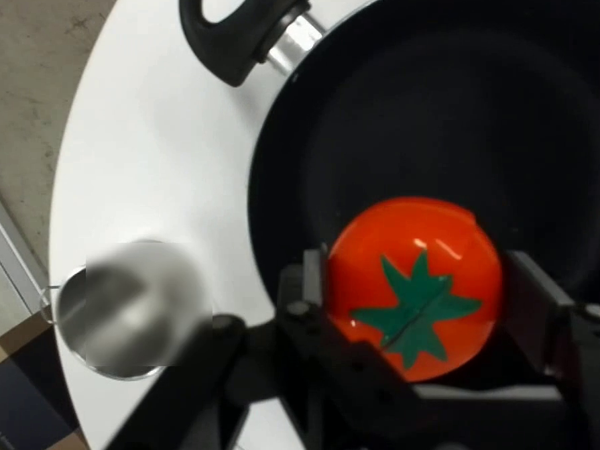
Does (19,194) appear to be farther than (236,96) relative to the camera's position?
Yes

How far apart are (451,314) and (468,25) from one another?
0.213 metres

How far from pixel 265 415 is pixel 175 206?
0.203 meters

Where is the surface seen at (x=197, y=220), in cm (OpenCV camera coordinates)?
(-8.4, -0.3, 40.8)

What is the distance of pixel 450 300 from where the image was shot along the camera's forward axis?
153 mm

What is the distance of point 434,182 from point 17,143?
1241mm

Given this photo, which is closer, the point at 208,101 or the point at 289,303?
the point at 289,303

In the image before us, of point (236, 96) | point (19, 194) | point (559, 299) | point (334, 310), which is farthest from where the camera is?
point (19, 194)

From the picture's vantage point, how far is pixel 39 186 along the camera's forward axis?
1.301 meters

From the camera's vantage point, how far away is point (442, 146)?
34.6 cm

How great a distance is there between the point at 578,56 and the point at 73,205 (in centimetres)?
39.3

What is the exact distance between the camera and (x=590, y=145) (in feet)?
1.017

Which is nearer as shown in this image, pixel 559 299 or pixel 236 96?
pixel 559 299

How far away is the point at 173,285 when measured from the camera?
0.374 meters

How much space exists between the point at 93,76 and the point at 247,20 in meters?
0.206

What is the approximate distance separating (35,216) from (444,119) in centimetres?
126.6

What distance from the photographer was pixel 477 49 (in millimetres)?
312

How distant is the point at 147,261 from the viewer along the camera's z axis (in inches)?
14.86

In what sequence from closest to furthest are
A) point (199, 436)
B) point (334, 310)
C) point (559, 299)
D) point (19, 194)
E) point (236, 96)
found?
point (199, 436) → point (559, 299) → point (334, 310) → point (236, 96) → point (19, 194)

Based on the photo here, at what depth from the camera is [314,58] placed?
0.259m

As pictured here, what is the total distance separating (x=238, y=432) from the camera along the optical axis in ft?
0.391

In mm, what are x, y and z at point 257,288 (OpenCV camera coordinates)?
(-35, 52, 411)

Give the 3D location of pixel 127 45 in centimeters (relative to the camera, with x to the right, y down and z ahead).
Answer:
(-13.2, -13.7, 38.1)
